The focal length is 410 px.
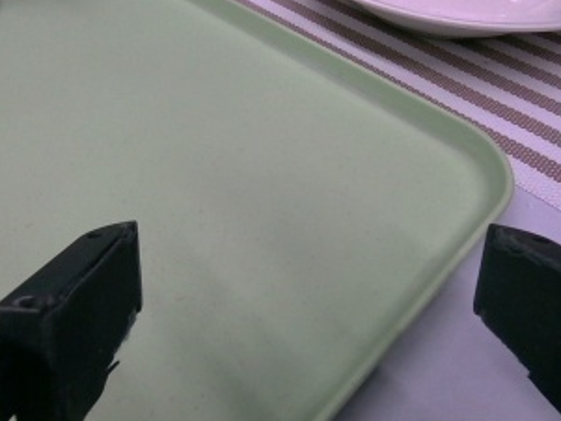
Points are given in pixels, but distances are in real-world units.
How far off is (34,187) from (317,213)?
117 mm

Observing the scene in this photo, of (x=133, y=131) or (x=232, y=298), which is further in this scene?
(x=133, y=131)

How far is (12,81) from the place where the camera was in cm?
20.7

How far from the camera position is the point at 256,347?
0.415 feet

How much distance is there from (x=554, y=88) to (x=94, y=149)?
9.27 inches

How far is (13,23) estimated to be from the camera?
242mm

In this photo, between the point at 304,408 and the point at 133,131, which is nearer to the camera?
the point at 304,408

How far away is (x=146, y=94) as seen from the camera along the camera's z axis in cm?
20.3

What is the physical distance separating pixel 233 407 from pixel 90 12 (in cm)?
25.1

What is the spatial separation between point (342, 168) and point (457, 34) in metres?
0.110

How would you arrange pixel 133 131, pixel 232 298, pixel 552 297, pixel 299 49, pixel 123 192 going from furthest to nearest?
pixel 299 49
pixel 133 131
pixel 123 192
pixel 232 298
pixel 552 297

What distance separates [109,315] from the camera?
0.244 feet

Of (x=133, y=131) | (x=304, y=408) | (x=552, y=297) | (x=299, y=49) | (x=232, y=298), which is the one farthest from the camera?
(x=299, y=49)

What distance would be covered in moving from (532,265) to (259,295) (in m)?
0.082

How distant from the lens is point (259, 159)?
0.579 ft

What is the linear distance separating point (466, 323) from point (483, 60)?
165mm

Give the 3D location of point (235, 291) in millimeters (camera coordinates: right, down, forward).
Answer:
(-15, 28, 138)

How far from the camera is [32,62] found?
0.217 m

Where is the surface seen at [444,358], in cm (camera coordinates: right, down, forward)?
(5.2, 4.7, 12.9)

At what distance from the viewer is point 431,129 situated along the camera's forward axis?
0.186 meters

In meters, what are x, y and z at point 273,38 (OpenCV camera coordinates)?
(-0.004, -0.097, 0.227)

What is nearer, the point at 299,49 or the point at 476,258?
the point at 476,258

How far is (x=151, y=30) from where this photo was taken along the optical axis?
9.40 inches
